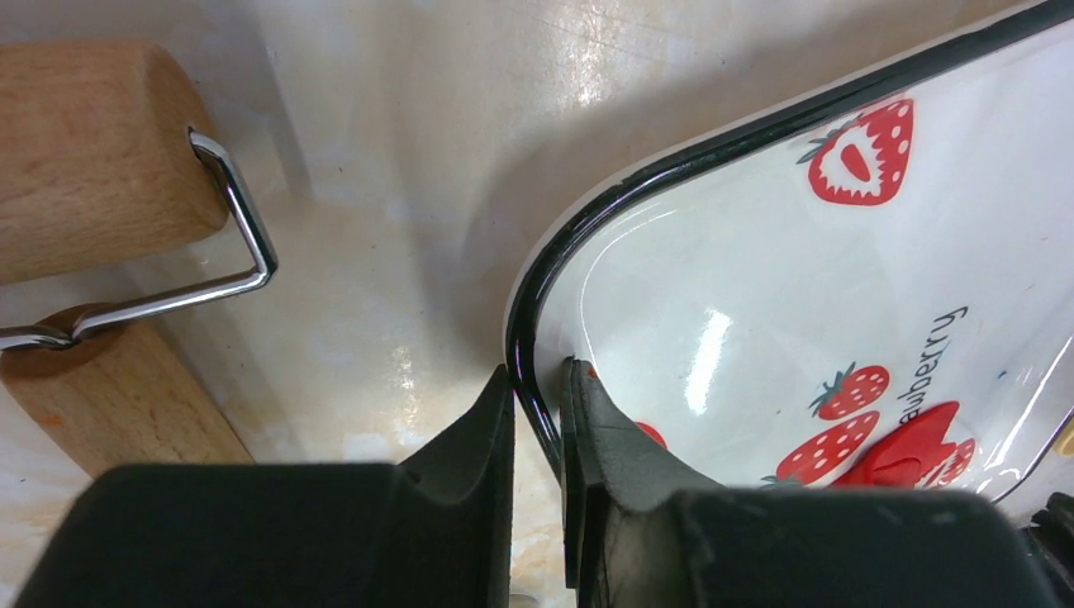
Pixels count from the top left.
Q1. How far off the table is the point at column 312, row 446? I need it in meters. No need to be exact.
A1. Its height is 0.00 metres.

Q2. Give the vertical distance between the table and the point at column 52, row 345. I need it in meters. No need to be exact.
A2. Its height is 0.02 metres.

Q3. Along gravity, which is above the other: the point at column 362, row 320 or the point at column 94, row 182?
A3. It's the point at column 94, row 182.

